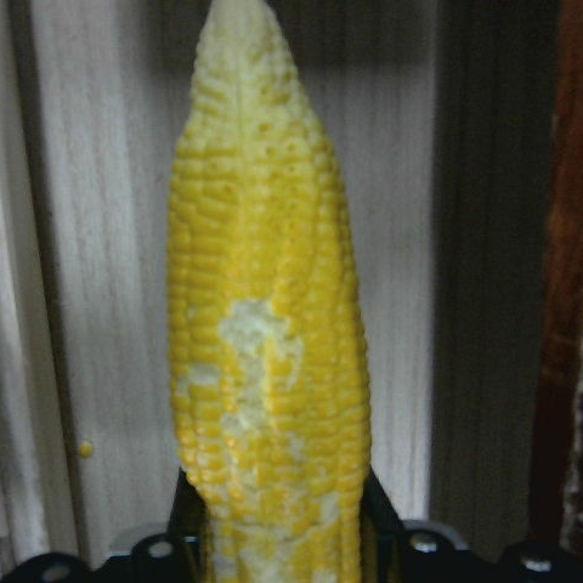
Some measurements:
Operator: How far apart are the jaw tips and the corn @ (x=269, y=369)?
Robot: About 0.060m
